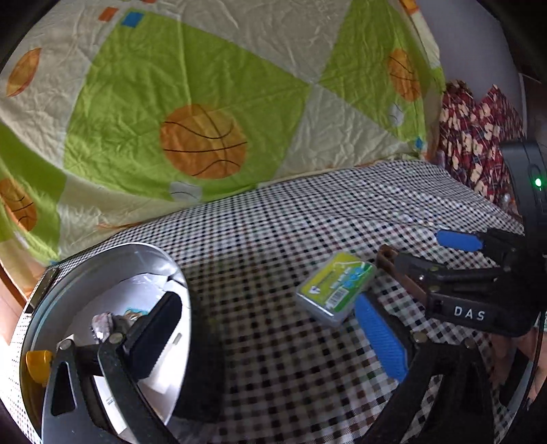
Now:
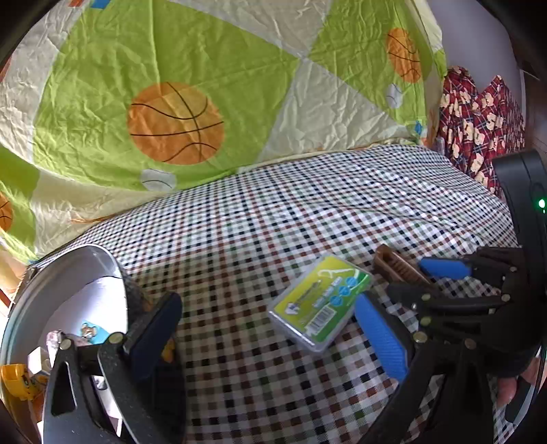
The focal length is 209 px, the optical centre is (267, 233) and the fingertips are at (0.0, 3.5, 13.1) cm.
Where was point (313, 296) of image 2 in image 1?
[330, 280]
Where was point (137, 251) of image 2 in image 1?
[170, 254]
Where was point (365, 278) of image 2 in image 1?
[370, 268]
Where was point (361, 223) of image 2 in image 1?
[366, 229]
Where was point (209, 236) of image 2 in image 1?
[238, 241]
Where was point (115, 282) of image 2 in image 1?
[153, 278]
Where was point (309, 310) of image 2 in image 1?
[327, 290]
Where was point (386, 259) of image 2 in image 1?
[387, 256]
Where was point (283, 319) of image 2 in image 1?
[307, 297]
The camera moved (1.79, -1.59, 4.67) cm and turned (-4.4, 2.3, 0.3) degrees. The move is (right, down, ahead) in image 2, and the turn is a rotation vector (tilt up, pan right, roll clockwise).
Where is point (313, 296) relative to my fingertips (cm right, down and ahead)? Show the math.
In image 1: (330, 280)
Lens distortion: small
With the camera's turn undone = (330, 280) rotated by (4.4, -2.3, -0.3) degrees = (320, 263)
Parallax in y = 263 - 296 = -33 px
Pixels from centre = 263 - 233 = 30 px
Depth = (focal length * move down - pixels from centre * move ahead) / parallax = (209 * (-1.59) - 30 * 4.67) / (-33) = (-332.31 - 140.1) / (-33) = -472.41 / (-33) = 14.3 cm
Right of the camera ~ 3.3 cm
Down from the camera ~ 4.5 cm
Offset = (right, down, depth) - fingertips = (3.3, 4.5, 14.3) - (0.0, 3.5, 13.1) = (3.3, 1.0, 1.2) cm
If I closed now, would that point be between the fingertips? maybe
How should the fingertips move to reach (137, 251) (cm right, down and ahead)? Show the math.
In image 1: (170, 254)
Lens distortion: too large to triangulate
Depth by eye ~ 25.4 cm
Right of the camera ~ -18.3 cm
Down from the camera ~ 2.6 cm
Offset = (right, down, depth) - fingertips = (-18.3, 2.6, 25.4) - (0.0, 3.5, 13.1) = (-18.3, -0.9, 12.3) cm
If I closed now, would that point be between the fingertips? no
